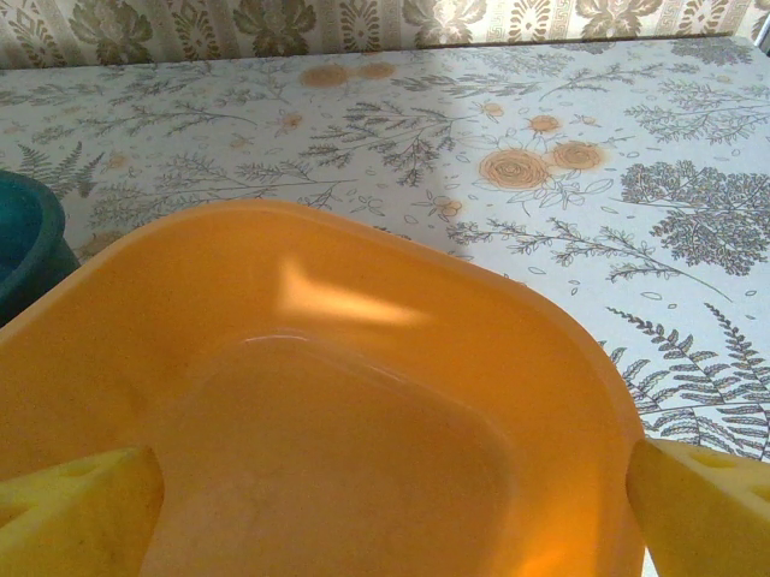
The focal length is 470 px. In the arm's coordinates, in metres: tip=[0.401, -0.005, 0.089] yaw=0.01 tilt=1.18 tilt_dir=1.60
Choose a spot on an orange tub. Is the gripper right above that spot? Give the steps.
Orange tub: at (361, 421)
Where the gripper would land: (405, 555)
Error right in the image ~ -0.015 m
Error up in the image ~ 0.045 m
Image right, in the arm's axes = (cos(yaw), sin(yaw)) = (cos(0.01), sin(0.01)) = (1.000, 0.010)
Image up, in the arm's axes = (-sin(yaw), cos(yaw)) = (-0.010, 1.000)
Move = error right * image right + error up * image up = -0.015 * (1.000, 0.010) + 0.045 * (-0.010, 1.000) = (-0.015, 0.045) m
Goal = tip + move = (0.401, -0.005) + (-0.015, 0.045) = (0.386, 0.040) m
Length of the move = sqrt((-0.015)**2 + 0.045**2) = 0.047 m
Lined up (within 0.02 m)? 0.047 >= 0.02, so no
